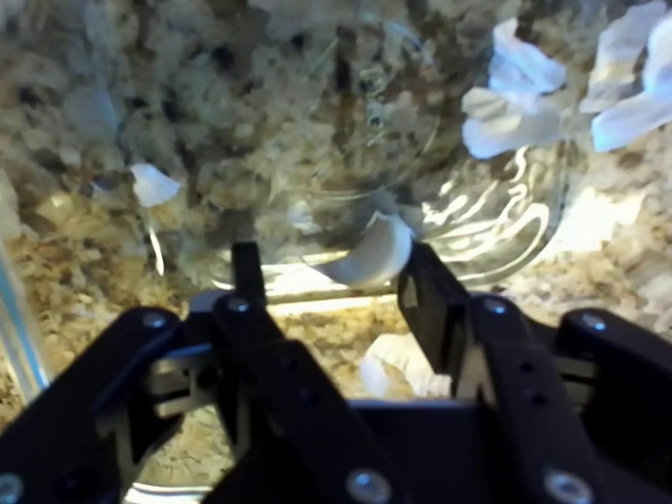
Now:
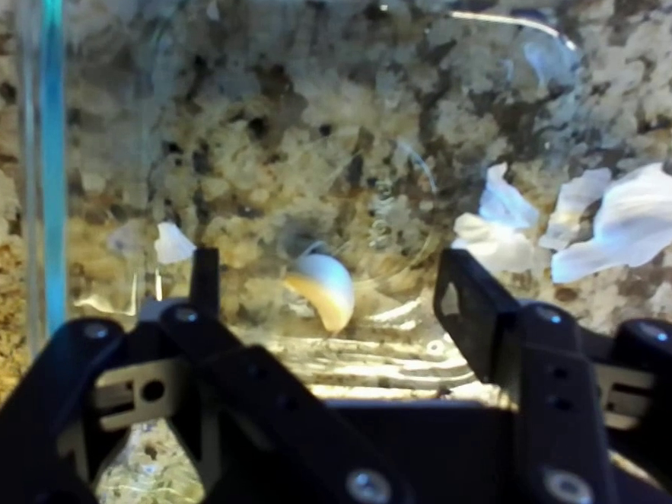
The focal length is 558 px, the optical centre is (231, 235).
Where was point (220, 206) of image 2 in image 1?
[205, 152]
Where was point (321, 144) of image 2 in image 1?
[297, 58]
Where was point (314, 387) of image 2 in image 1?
[354, 311]
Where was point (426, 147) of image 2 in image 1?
[421, 29]
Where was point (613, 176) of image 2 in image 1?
[668, 6]
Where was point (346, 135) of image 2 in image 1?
[323, 40]
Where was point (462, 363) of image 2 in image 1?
[513, 258]
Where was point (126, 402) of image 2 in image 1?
on the gripper
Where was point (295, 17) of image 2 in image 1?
out of view
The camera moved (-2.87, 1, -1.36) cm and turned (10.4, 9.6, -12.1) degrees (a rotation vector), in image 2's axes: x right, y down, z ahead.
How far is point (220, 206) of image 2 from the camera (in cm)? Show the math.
Same point in image 1: (205, 152)
Lens distortion: small
Without the rotation = (205, 152) rotated by (-10.4, -9.6, 12.1) degrees = (119, 239)
Shift in x = 119 - 220 = -101 px
Pixels from centre = 119 - 231 = -112 px
Depth = (focal length · move right - pixels from centre · move ahead) / shift = (558 · (-2.87) - (-112) · (-1.36)) / (-101) = (-1601.46 - 152.32) / (-101) = -1753.78 / (-101) = 17.4 cm
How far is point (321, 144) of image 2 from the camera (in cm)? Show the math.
Same point in image 1: (297, 58)
Lens distortion: small
Without the rotation = (297, 58) rotated by (-10.4, -9.6, 12.1) degrees = (226, 172)
Shift in x = 226 - 321 = -95 px
Pixels from centre = 226 - 231 = -5 px
Depth = (focal length · move right - pixels from centre · move ahead) / shift = (558 · (-2.87) - (-5) · (-1.36)) / (-95) = (-1601.46 - 6.8) / (-95) = -1608.26 / (-95) = 16.9 cm
